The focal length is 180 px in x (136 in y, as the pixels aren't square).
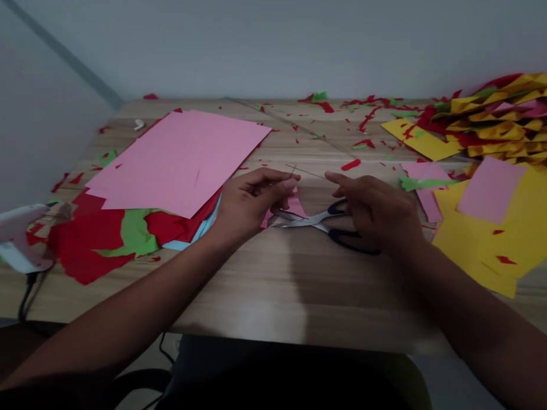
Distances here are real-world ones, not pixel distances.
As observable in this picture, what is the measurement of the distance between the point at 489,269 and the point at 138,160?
613mm

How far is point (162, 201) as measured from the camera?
0.310 m

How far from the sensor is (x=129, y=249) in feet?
0.902

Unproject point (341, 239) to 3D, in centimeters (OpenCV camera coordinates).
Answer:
(9.8, 6.6, 26.3)

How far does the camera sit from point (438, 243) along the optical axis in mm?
263

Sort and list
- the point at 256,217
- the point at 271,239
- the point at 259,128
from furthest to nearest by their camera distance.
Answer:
the point at 259,128 > the point at 271,239 > the point at 256,217

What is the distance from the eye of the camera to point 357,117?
391 millimetres

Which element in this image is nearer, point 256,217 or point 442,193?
point 256,217

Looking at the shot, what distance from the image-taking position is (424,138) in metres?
0.351

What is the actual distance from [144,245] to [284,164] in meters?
0.285

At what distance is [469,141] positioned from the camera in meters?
0.328

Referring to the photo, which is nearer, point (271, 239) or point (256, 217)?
point (256, 217)

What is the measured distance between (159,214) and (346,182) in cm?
28.6

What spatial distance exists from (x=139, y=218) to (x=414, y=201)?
37.8 cm

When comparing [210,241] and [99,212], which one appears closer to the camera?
[210,241]

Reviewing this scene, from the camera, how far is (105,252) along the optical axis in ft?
0.896

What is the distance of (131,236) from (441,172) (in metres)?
0.529

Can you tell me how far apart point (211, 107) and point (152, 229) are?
1.272ft

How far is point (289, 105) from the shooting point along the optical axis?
0.417m

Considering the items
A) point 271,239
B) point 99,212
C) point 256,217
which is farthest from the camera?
point 99,212

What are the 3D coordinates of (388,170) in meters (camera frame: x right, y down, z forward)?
(0.207, -0.083, 0.325)

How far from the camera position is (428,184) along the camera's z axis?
0.298m

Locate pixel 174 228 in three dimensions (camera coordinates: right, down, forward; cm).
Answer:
(-15.2, 4.8, 28.8)
